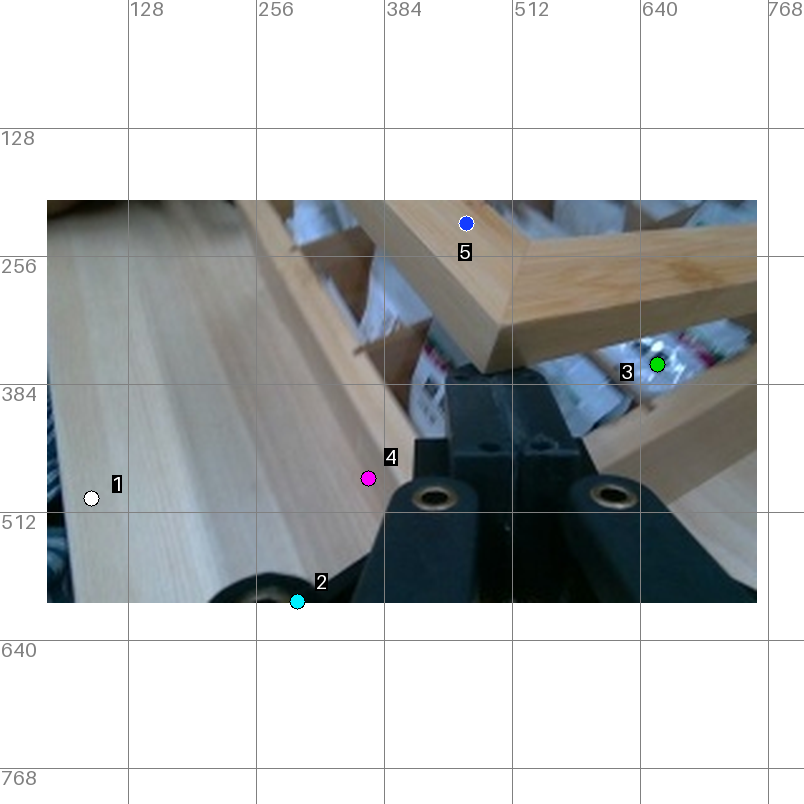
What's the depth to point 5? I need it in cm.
12.8
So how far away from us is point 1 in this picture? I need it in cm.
25.8
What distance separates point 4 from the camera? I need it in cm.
24.7
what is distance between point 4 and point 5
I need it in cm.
14.4
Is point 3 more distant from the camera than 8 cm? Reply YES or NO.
YES.
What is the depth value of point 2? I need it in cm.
5.9
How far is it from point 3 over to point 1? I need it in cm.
24.4
